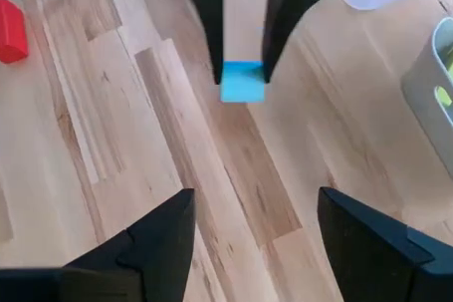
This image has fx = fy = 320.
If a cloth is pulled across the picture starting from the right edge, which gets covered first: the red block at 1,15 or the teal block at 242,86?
the teal block

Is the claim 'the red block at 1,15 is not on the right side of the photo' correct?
yes

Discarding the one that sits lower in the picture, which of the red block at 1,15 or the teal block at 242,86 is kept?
the red block

